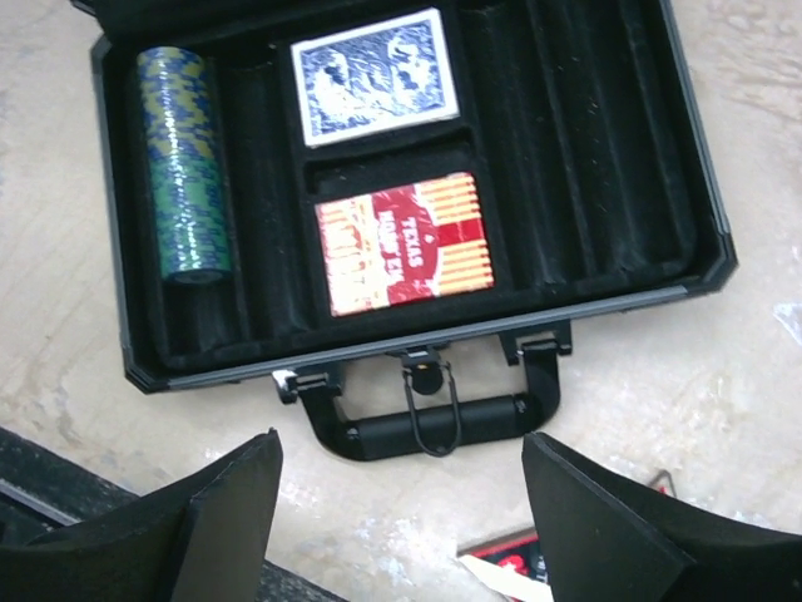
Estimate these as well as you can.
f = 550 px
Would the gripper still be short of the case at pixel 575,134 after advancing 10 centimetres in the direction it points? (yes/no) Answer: yes
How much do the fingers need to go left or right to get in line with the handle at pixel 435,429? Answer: right 1.7 centimetres
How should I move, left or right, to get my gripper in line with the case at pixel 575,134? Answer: right
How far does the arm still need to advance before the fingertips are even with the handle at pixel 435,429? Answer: 9.1 centimetres
